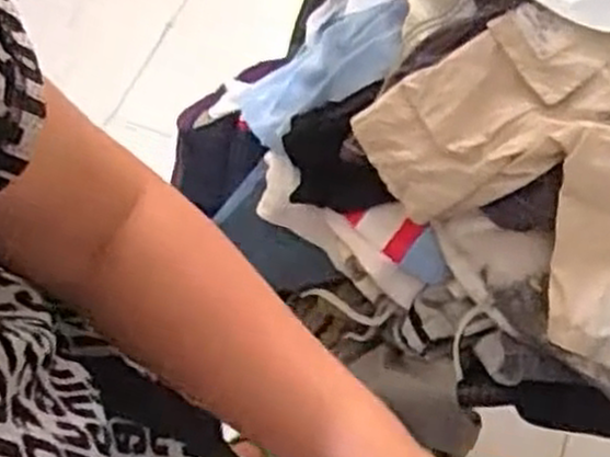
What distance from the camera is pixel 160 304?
402mm

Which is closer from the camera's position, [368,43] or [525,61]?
[525,61]

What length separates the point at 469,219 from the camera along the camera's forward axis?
0.674 metres

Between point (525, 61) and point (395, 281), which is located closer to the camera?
point (525, 61)

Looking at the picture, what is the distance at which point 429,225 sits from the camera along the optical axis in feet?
2.298

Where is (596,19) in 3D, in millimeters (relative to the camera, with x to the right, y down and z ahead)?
(220, -159, 610)

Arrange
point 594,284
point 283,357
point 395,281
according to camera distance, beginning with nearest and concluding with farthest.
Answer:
point 283,357 < point 594,284 < point 395,281

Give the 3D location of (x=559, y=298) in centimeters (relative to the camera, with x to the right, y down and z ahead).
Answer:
(19.3, 5.3, 61.1)

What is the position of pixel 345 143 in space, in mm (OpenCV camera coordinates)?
(36, -73, 717)

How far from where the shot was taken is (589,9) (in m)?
0.610

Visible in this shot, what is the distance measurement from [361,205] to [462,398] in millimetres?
190

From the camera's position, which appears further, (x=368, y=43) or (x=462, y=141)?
(x=368, y=43)

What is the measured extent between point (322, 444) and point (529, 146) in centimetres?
32.8

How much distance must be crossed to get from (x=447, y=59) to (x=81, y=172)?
0.365 m

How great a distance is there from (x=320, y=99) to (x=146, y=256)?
398 mm

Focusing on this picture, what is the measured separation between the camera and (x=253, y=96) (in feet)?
2.699

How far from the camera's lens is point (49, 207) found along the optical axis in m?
0.384

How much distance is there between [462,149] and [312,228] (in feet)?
0.604

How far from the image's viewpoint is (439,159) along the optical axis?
2.159ft

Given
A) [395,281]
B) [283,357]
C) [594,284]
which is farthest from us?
[395,281]

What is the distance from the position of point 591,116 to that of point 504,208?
0.098 meters

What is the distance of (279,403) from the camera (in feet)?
1.291

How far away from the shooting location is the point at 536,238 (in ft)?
2.182
